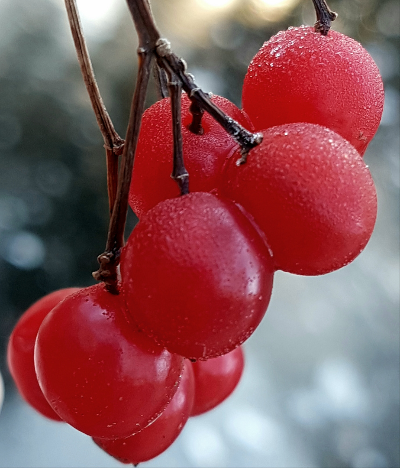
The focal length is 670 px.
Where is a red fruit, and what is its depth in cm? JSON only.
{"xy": [196, 275], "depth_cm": 3.6}
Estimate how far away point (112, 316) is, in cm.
4.2
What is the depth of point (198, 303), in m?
0.04
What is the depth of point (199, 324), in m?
0.04
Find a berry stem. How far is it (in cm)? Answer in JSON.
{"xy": [177, 136], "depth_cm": 3.8}
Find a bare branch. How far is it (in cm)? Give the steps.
Pixel: (124, 179)
Edge pixels: (107, 287), (146, 52)
Apparent span = √((146 − 107)² + (287 − 52)²) = 238 px
Physical span ≈ 1.4 cm
Depth = focal length × physical span / apparent span = 670 × 1.4 / 238 = 3.9 cm
